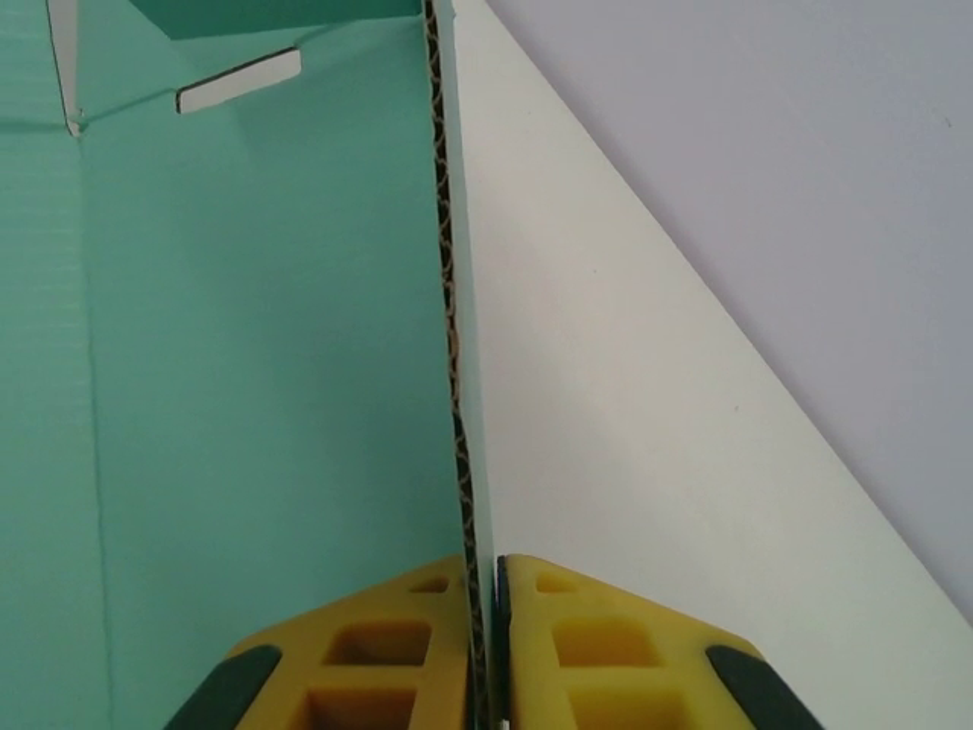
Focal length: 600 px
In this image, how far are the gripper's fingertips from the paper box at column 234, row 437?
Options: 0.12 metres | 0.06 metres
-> 0.12 metres
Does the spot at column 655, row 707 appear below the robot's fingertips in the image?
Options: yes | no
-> yes
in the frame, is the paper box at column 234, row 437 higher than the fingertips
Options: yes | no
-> yes
